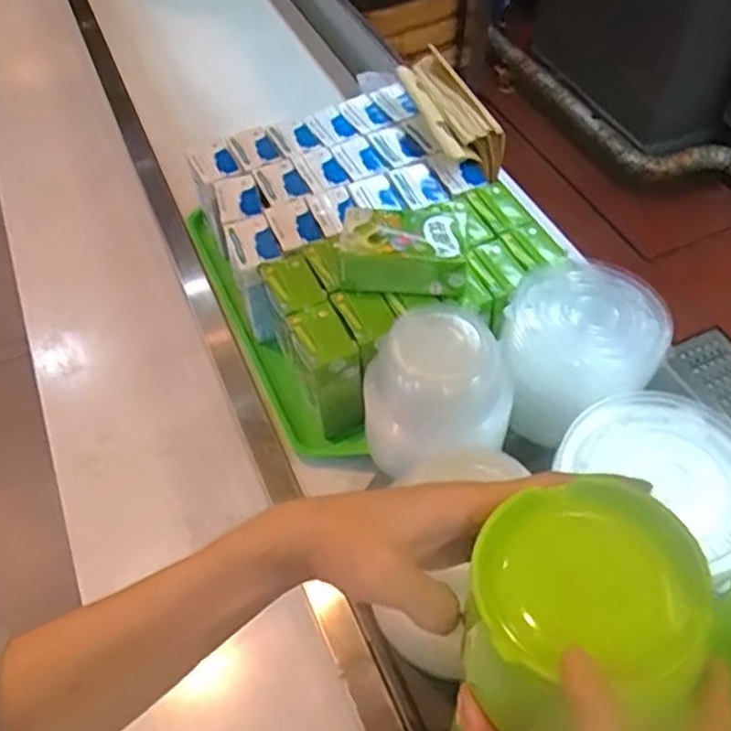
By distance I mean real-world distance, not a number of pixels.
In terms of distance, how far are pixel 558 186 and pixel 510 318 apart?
4.504 feet

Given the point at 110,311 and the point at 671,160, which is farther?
the point at 671,160

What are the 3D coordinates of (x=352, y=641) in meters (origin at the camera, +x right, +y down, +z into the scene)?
(-0.012, 0.253, 0.666)

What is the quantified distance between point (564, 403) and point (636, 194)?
1.420 m

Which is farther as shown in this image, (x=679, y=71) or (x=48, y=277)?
(x=679, y=71)

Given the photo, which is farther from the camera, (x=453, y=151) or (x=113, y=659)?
(x=453, y=151)

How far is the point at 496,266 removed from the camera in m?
0.648

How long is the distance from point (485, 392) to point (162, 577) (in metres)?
0.281

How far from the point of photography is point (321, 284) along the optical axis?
0.632 meters

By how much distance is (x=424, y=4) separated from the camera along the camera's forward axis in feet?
4.410

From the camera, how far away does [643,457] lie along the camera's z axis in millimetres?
516

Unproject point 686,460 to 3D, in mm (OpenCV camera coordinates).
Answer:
(227, 67, 513)

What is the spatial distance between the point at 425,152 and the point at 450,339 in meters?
0.293

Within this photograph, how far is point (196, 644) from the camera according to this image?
0.360 metres

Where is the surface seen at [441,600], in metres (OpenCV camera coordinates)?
(0.033, 0.103, 0.319)

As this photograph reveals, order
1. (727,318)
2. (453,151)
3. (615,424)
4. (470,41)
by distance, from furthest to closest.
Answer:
(727,318) > (470,41) > (453,151) > (615,424)

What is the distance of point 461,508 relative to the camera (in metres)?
0.333

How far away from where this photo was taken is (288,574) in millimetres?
351

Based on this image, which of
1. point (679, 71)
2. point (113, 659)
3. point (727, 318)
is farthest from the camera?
point (679, 71)

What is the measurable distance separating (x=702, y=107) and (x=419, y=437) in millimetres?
1758

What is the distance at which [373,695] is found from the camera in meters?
0.652

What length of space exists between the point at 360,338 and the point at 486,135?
0.251 meters

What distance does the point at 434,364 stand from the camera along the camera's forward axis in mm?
542
